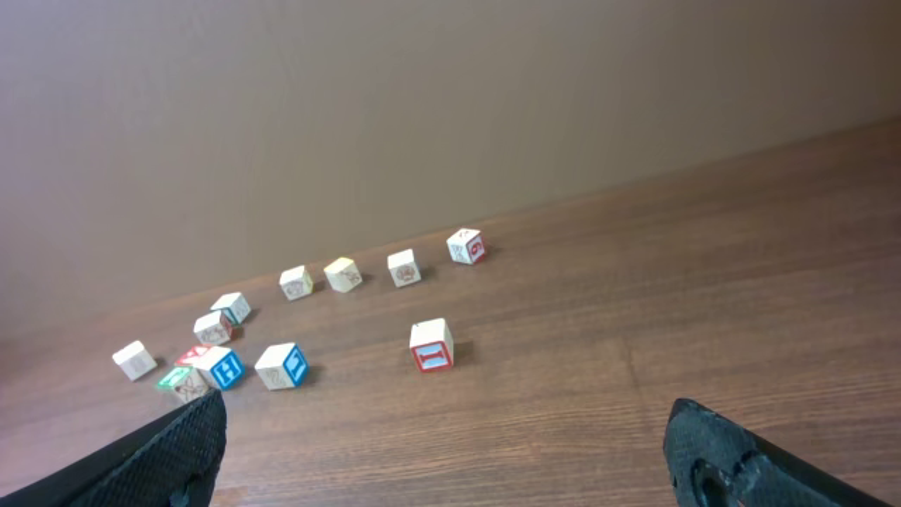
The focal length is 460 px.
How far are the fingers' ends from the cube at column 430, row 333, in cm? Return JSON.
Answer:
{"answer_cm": 29.0}
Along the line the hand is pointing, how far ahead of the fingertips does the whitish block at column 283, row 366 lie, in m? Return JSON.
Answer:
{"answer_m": 0.257}
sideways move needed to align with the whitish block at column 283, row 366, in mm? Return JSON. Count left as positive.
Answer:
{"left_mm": 148}
